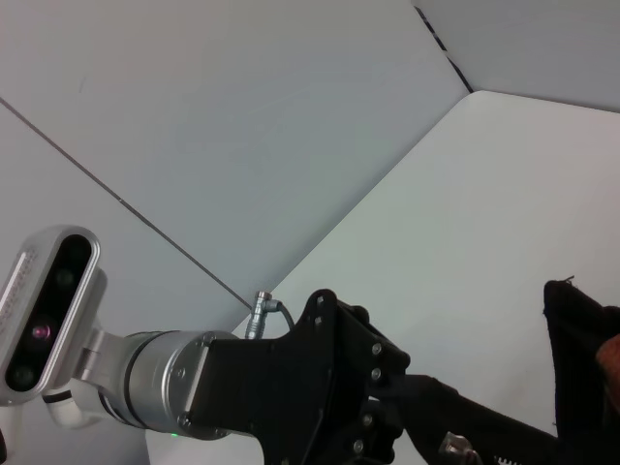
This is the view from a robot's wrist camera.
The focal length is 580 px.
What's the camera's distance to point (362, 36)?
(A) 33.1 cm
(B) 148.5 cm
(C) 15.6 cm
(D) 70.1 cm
D
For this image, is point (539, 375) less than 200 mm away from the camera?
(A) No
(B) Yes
A
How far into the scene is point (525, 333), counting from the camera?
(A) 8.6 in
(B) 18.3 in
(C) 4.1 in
B
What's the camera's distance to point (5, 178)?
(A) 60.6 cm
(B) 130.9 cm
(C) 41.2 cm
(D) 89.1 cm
A
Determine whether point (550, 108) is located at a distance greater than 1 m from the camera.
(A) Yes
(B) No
B
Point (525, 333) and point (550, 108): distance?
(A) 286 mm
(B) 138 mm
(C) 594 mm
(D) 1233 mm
A
